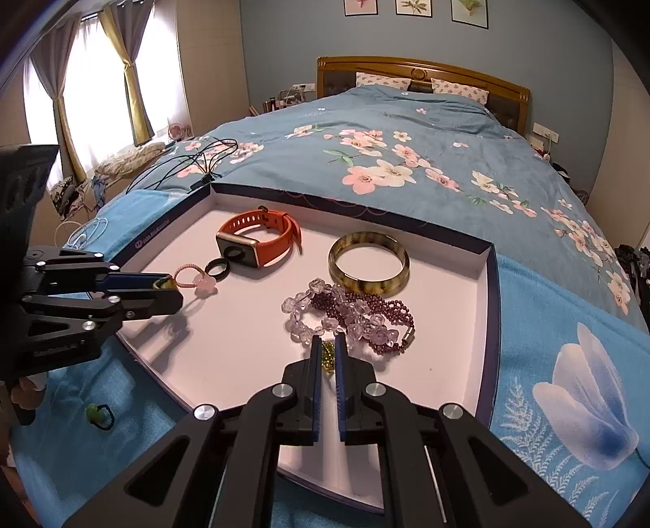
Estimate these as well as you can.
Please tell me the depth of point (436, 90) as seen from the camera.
129.2 centimetres

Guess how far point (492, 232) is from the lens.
34.0 centimetres

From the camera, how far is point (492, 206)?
41.5 centimetres

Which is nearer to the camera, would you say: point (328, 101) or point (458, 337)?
point (458, 337)

